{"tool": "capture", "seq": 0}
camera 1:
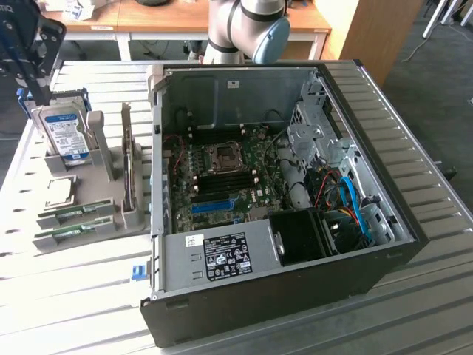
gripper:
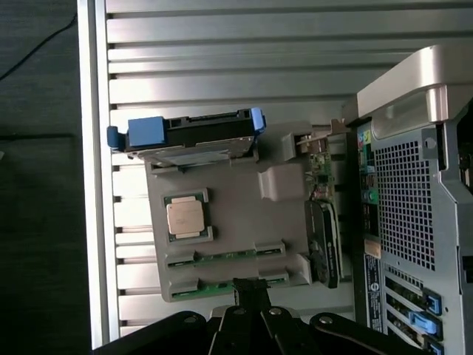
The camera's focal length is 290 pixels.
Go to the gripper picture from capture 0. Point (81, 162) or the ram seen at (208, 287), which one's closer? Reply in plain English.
The nearer one is the ram seen at (208, 287).
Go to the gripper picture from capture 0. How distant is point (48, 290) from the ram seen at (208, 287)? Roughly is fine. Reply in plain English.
The distance is about 45 inches.
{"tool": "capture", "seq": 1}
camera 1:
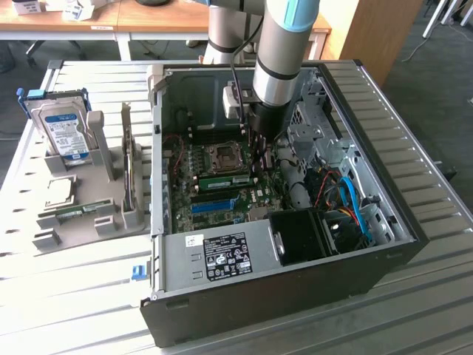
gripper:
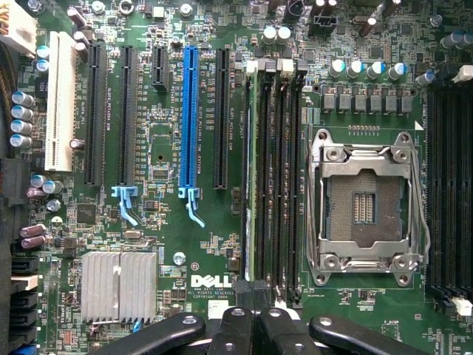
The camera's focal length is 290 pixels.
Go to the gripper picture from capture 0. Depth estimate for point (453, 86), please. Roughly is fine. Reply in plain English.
Depth: 8 inches.
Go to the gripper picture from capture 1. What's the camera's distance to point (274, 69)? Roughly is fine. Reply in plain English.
About 7 inches.
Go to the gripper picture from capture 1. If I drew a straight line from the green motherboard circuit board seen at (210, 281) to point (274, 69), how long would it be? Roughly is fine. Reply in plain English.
Estimated: 5 inches.
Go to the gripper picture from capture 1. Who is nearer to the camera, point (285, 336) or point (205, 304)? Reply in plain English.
Pretty sure it's point (285, 336).
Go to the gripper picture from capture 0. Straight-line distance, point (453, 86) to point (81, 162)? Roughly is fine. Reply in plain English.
Somewhere around 50 inches.
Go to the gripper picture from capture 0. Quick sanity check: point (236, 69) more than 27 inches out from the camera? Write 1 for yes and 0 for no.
0
